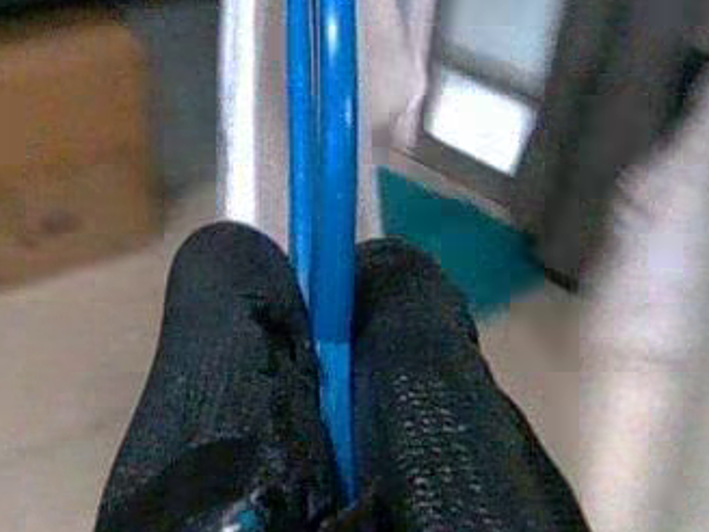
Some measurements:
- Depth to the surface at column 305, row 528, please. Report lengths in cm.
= 6.3
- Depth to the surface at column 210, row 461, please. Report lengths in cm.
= 6.3
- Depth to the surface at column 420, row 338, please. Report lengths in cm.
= 7.9
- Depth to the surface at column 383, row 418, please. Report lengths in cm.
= 7.0
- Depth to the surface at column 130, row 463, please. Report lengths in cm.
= 6.6
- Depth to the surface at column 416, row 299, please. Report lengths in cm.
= 8.6
